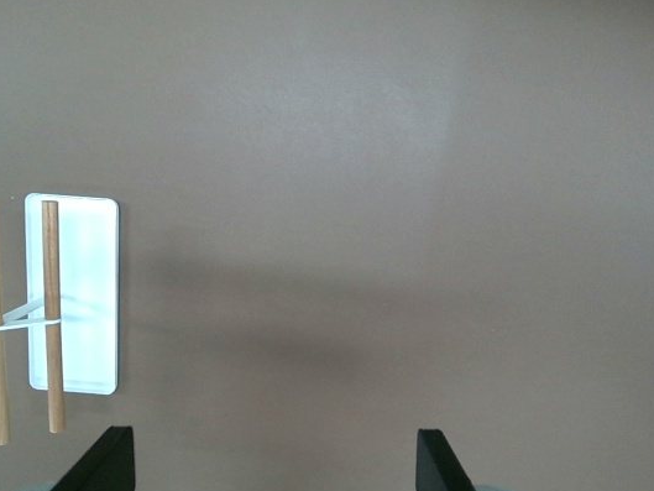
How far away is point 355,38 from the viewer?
52.8cm

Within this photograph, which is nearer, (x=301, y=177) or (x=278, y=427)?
(x=301, y=177)

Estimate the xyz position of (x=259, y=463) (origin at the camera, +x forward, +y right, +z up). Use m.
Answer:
(0.596, -0.086, -0.276)

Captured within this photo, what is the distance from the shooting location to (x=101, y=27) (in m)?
0.517

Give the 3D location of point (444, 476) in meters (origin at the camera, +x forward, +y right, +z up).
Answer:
(0.119, 0.029, -0.058)

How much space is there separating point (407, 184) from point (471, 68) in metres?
0.143

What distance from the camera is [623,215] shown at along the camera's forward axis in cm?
56.6

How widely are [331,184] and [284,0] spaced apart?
20.4 centimetres

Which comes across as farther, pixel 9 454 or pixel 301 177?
pixel 9 454

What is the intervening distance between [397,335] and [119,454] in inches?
18.42

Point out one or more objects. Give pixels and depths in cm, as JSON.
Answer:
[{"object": "rack", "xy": [76, 296], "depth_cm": 55.3}]

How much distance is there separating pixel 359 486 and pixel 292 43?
540 millimetres

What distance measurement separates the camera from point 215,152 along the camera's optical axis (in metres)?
0.539

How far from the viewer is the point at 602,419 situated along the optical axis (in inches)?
23.68

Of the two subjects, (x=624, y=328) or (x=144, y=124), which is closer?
(x=144, y=124)

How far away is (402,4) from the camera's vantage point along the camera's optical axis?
1.720ft

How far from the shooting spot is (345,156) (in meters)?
0.545

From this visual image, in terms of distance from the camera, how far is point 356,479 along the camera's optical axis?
1.979 ft
